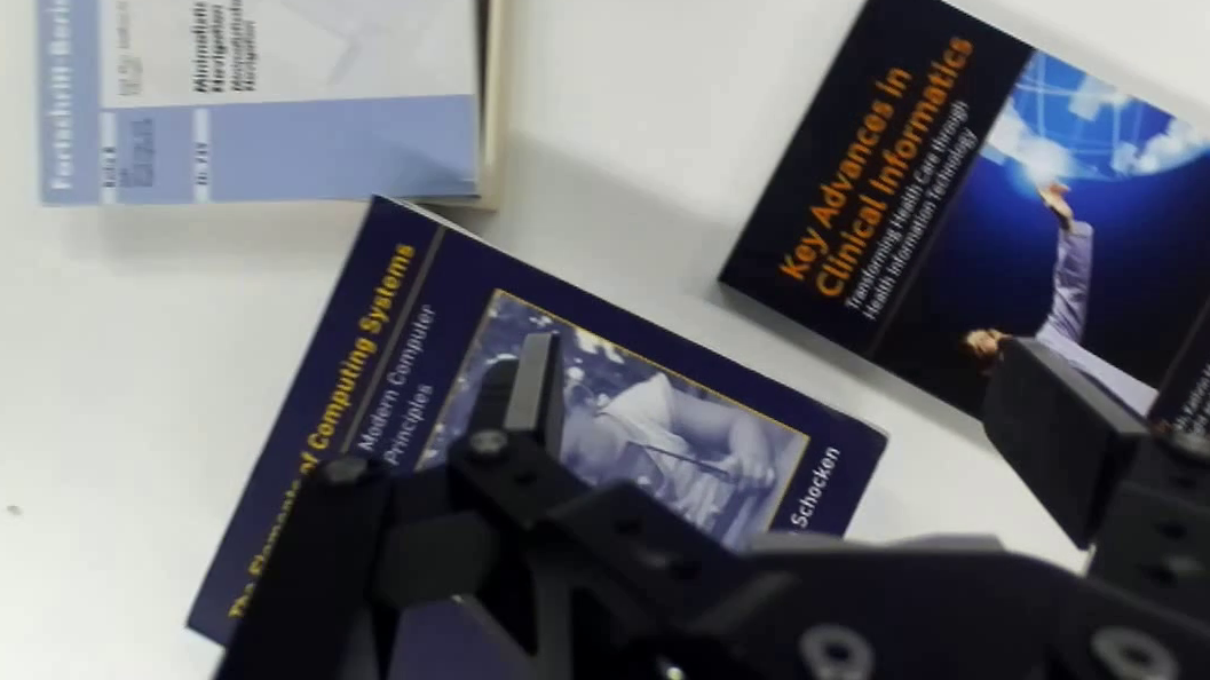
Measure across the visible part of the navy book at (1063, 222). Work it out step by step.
Physical span ≈ 15.1 cm
Edges: (966, 410), (1130, 94)
Span in pixels = √((1130 - 966)² + (410 - 94)²) = 356 px
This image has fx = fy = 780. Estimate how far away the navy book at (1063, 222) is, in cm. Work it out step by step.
Distance = focal length · physical span / span in pixels = 780 · 15.1 / 356 = 33.1 cm
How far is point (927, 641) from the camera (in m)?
0.076
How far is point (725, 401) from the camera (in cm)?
31.0
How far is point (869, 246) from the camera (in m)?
0.343
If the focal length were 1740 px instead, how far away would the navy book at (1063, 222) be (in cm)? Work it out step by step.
Distance = focal length · physical span / span in pixels = 1740 · 15.1 / 356 = 73.8 cm
